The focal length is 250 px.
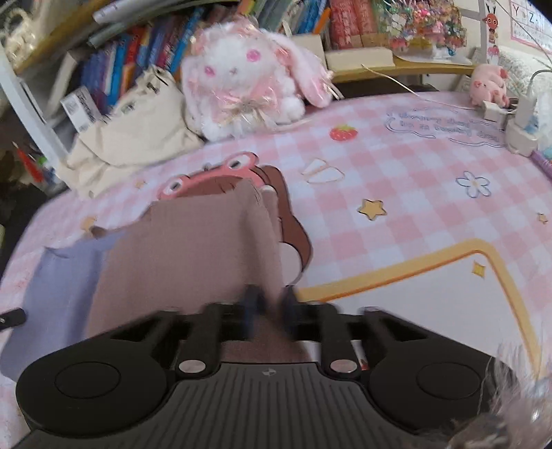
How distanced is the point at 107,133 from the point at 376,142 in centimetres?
45.3

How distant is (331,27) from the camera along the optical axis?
0.340 metres

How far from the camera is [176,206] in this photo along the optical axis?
230 millimetres

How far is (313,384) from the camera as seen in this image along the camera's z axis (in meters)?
0.050

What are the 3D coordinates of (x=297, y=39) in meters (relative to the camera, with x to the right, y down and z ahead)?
(0.050, -0.311, 0.336)

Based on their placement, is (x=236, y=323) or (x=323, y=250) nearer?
(x=236, y=323)

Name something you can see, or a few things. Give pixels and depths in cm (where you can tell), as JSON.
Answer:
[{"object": "small pink plush", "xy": [490, 85]}, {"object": "brown garment", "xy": [186, 242]}, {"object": "lavender garment", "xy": [66, 276]}, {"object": "white plush rabbit", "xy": [242, 79], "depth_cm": 29.6}]

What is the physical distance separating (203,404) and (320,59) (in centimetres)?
42.8

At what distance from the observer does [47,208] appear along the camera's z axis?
0.474 metres

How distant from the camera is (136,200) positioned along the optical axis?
1.115 ft

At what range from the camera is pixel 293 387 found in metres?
0.050

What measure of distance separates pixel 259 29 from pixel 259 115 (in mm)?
129

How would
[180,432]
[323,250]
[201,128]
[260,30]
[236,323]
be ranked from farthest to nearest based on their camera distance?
[201,128] → [260,30] → [323,250] → [236,323] → [180,432]

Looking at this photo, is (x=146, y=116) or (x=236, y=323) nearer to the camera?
(x=236, y=323)

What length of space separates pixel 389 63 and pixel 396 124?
0.544 ft

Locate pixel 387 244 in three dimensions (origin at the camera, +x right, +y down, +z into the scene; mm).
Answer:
(98, 12, 193)

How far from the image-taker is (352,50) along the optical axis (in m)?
0.357

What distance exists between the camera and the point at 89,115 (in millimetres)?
391
